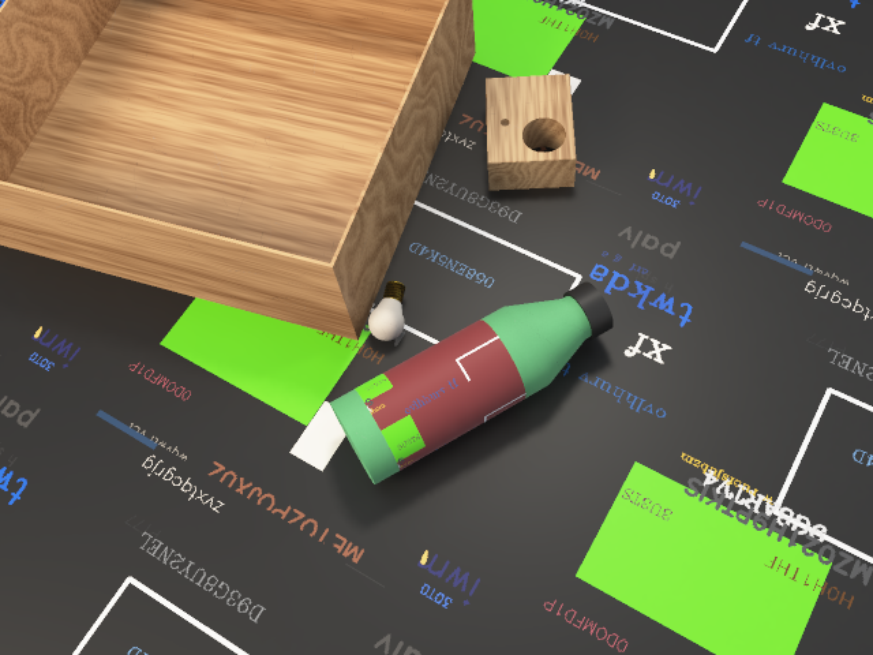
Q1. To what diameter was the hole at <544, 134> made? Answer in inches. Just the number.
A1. 1.1

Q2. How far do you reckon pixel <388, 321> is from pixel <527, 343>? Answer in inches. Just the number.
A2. 3.5

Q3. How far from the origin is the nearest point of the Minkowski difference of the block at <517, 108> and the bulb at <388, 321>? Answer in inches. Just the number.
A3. 3.5

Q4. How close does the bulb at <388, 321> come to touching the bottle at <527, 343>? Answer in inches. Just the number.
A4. 1.1

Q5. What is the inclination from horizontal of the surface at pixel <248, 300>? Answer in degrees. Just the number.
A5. 90

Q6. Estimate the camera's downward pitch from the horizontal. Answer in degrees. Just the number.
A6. 62

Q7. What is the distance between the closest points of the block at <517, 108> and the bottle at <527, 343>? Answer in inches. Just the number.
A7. 3.4

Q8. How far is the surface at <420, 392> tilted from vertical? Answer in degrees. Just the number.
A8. 81

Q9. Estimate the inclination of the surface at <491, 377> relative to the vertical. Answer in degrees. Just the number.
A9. 54

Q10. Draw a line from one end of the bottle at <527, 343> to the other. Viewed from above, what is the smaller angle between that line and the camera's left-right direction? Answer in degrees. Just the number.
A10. 30

